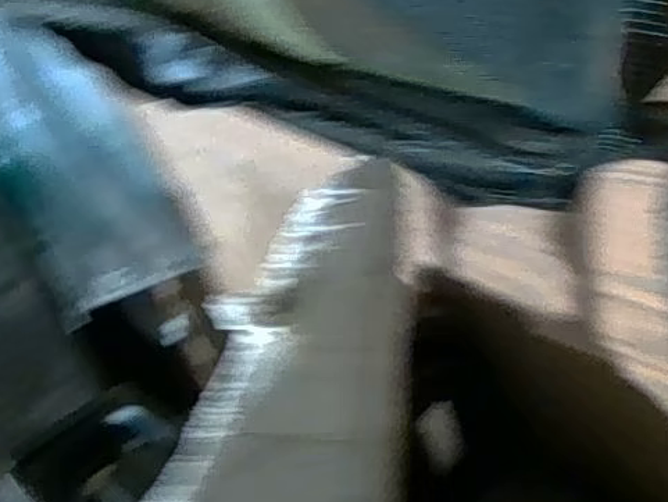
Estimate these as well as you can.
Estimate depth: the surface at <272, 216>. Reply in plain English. 67 cm or so.
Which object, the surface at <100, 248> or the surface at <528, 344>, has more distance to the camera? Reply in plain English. The surface at <100, 248> is the more distant one.
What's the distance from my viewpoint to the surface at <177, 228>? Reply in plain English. Looks like 81 cm.
